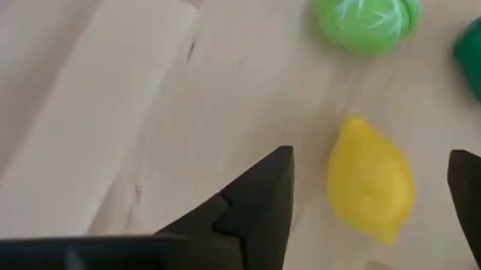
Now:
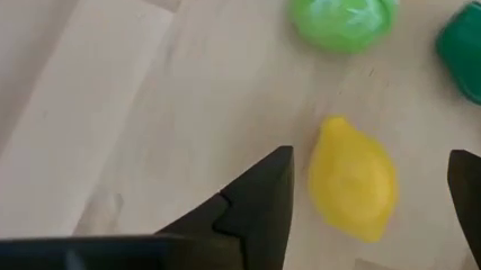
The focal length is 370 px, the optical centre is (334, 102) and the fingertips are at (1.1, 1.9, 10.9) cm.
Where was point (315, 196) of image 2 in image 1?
[333, 196]
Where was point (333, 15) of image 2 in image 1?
[359, 17]
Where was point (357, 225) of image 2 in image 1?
[373, 227]
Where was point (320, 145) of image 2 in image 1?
[339, 146]
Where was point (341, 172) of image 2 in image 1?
[359, 173]
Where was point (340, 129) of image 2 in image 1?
[360, 131]
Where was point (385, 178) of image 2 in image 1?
[403, 180]
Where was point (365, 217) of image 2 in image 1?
[382, 219]
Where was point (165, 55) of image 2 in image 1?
[187, 51]
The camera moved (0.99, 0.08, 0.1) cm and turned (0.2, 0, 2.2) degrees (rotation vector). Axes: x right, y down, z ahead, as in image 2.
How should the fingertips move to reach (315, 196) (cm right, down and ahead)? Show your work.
Same point in image 1: (333, 196)
Lens distortion: small
With the camera's turn undone = (333, 196) rotated by (-0.2, 0, -2.2) degrees = (337, 197)
Shift in x = 337 - 315 = 22 px
Pixels from centre = 337 - 334 = 3 px
Depth = (focal length * move right - pixels from centre * move ahead) / shift = (370 * 0.99 - 3 * 0.1) / 22 = (366.3 - 0.3) / 22 = 366 / 22 = 16.6 cm
Right of the camera = (x - centre x) * depth / focal length = (315 - 334) * 16.6 / 370 = -0.9 cm
Down from the camera = (y - centre y) * depth / focal length = (196 - 102) * 16.6 / 370 = 4.2 cm
Offset = (right, down, depth) - fingertips = (-0.9, 4.2, 16.6) - (1.1, 1.9, 10.9) = (-2.0, 2.3, 5.7) cm
Would closing now pinch that exact spot? no
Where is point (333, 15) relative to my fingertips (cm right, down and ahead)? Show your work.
Same point in image 1: (359, 17)
Lens distortion: small
With the camera's turn undone = (359, 17) rotated by (-0.2, 0, -2.2) degrees = (356, 17)
Shift in x = 356 - 333 = 23 px
Pixels from centre = 356 - 334 = 22 px
Depth = (focal length * move right - pixels from centre * move ahead) / shift = (370 * 0.99 - 22 * 0.1) / 23 = (366.3 - 2.2) / 23 = 364.1 / 23 = 15.8 cm
Right of the camera = (x - centre x) * depth / focal length = (333 - 334) * 15.8 / 370 = 0.0 cm
Down from the camera = (y - centre y) * depth / focal length = (15 - 102) * 15.8 / 370 = -3.7 cm
Offset = (right, down, depth) - fingertips = (0.0, -3.7, 15.8) - (1.1, 1.9, 10.9) = (-1.1, -5.6, 4.9) cm
Would closing now pinch that exact spot? no
